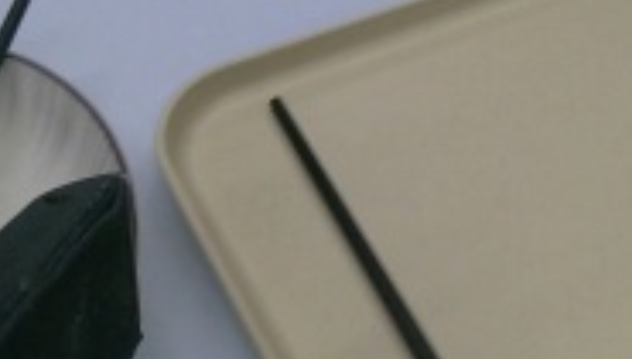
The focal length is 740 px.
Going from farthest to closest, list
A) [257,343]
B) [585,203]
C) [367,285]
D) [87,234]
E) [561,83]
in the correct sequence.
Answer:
[561,83] → [585,203] → [367,285] → [257,343] → [87,234]

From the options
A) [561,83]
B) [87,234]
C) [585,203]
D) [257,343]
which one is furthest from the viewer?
[561,83]

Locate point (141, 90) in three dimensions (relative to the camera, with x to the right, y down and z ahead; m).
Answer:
(-0.060, -0.031, 0.255)

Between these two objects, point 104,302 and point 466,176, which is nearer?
point 104,302

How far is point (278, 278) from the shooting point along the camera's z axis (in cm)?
20.4

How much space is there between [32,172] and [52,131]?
1.4cm

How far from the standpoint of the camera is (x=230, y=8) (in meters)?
0.285

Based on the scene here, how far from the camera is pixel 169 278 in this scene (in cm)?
20.7

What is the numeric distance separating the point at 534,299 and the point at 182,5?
17.3cm

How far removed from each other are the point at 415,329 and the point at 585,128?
10.0 cm

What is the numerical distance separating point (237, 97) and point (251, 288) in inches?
2.95

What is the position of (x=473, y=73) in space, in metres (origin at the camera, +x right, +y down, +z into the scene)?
(0.056, -0.038, 0.261)

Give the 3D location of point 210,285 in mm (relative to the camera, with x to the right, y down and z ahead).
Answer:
(-29, 29, 206)

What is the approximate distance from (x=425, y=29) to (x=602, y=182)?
0.088 meters

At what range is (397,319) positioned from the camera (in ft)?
0.638

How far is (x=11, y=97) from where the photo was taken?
22.2 centimetres

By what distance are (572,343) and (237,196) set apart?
0.337 ft

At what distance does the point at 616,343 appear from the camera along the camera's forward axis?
192mm

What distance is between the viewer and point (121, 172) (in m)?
0.192

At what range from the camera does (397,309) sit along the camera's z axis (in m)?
0.196

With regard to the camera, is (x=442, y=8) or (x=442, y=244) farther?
(x=442, y=8)

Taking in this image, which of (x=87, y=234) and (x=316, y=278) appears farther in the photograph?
(x=316, y=278)

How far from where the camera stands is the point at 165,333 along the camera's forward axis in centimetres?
19.6
